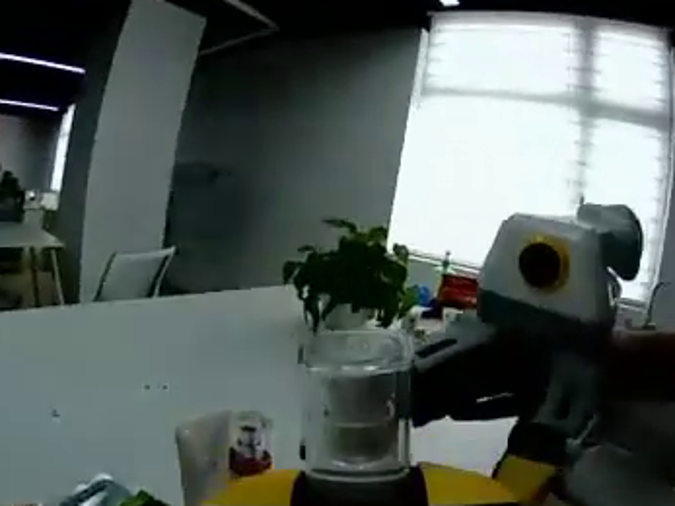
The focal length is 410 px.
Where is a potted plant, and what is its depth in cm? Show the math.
Location: (358, 277)
Edges: (285, 276), (407, 269)
Size in pixels = √((407 - 285)² + (276 - 269)²) = 122 px
Physical size ≈ 36.7 cm
Distance from the camera = focal length · physical size / size in pixels = 410 · 36.7 / 122 = 123.3 cm
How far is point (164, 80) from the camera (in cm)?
262.0
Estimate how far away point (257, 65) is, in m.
3.286
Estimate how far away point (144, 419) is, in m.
0.576
